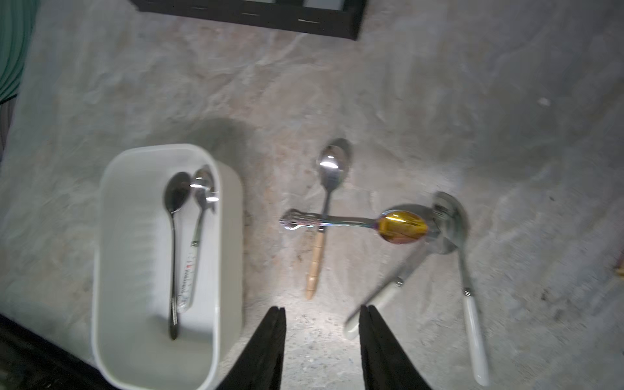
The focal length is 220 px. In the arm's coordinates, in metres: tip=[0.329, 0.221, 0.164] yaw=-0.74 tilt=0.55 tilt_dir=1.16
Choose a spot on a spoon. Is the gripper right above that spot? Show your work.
Spoon: pixel (176, 191)
Going straight down, the gripper lands at: (344, 246)
Offset right in the picture ≈ -0.222 m
Offset up in the picture ≈ 0.061 m
Picture right, in the arm's axes = (cos(yaw), sin(yaw)) = (cos(-0.74), sin(-0.74)) = (0.738, -0.674)
Picture up, in the arm's axes = (-sin(yaw), cos(yaw)) = (0.674, 0.738)
Move = offset right × picture right + offset up × picture up = -0.222 × (0.738, -0.674) + 0.061 × (0.674, 0.738) = (-0.123, 0.195) m
Goal = tip + move = (0.329, 0.221) + (-0.123, 0.195) = (0.206, 0.416) m
Distance to move = √((-0.123)² + 0.195²) = 0.231 m
Lined up (within 0.02 m)? 0.231 ≥ 0.02, so no
